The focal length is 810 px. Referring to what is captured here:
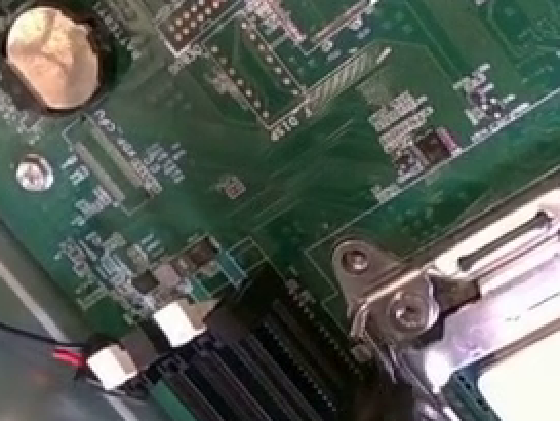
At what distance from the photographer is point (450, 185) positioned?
14.8 centimetres

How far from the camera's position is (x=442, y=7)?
0.135 m

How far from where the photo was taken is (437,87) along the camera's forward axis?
0.463 ft

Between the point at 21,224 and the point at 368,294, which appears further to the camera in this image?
the point at 21,224

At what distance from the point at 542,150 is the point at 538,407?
49mm

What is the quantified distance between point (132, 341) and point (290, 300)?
0.106 feet

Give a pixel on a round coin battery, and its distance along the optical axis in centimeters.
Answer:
[50,54], 15.5 centimeters

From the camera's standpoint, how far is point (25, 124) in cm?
17.0

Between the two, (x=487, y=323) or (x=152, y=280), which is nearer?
(x=487, y=323)

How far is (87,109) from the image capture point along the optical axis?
0.539 ft

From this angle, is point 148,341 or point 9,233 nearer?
point 148,341

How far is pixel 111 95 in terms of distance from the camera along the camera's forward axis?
0.161 meters

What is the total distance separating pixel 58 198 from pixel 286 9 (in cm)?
6.7

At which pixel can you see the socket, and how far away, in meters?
(476, 286), 0.147 meters

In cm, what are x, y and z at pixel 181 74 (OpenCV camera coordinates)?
(-1.9, -2.6, 15.5)

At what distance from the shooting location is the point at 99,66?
0.503ft

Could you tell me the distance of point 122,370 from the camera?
165mm

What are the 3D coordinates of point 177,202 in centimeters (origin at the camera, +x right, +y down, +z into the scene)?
(-2.1, -0.2, 16.7)

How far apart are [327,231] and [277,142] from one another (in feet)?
0.066
